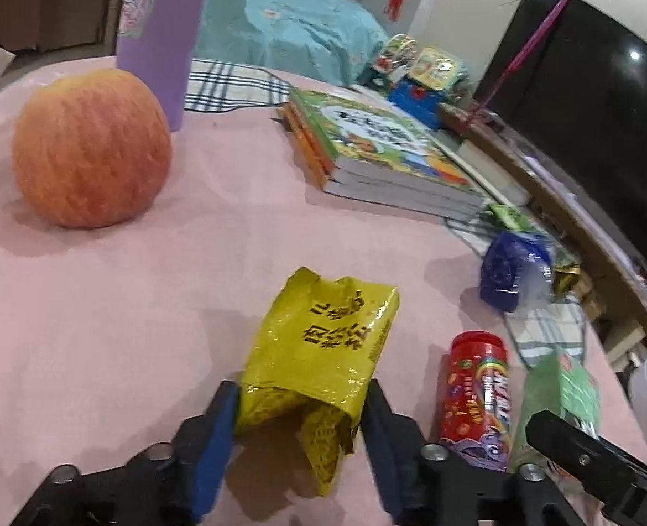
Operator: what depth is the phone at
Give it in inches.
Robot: not in the image
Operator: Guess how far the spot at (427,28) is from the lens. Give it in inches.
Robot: 55.5
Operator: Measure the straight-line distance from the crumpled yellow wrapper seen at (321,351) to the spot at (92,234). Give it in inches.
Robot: 5.2
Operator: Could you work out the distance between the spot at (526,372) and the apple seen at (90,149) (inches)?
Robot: 10.9
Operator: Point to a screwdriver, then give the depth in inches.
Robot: not in this picture
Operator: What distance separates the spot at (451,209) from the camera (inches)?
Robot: 11.4
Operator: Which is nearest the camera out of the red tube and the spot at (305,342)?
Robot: spot at (305,342)
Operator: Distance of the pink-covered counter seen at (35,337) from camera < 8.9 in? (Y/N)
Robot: Y
